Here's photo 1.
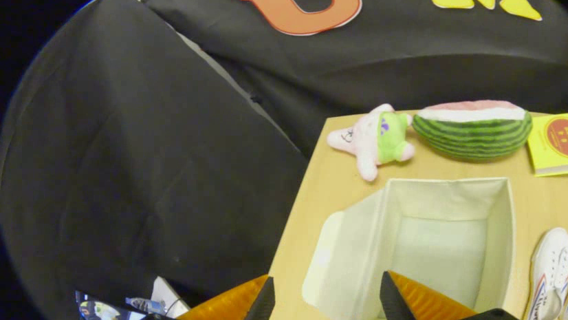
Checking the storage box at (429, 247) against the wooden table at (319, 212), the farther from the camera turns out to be the wooden table.
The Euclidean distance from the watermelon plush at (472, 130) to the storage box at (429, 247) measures 28.1 cm.
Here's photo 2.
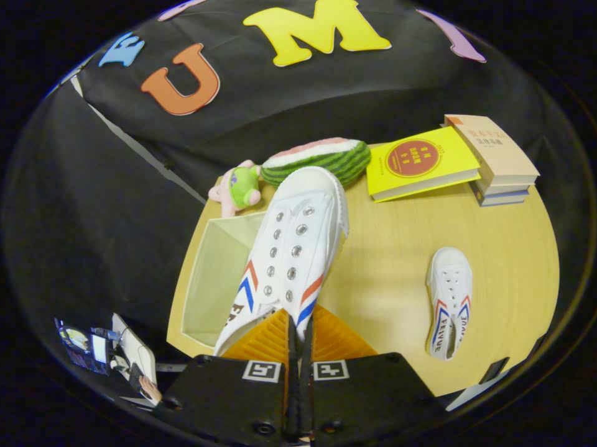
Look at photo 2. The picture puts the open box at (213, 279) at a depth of 38.3 cm.
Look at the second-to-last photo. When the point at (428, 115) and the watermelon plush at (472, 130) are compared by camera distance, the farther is the point at (428, 115).
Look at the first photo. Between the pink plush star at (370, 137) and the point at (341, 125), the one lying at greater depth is the point at (341, 125).
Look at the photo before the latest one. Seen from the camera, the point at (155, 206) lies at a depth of 62.9 cm.
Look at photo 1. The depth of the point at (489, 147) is 30.0 cm.
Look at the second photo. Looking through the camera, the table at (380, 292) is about 34.2 cm away.
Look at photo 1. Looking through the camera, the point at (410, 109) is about 62.2 cm away.
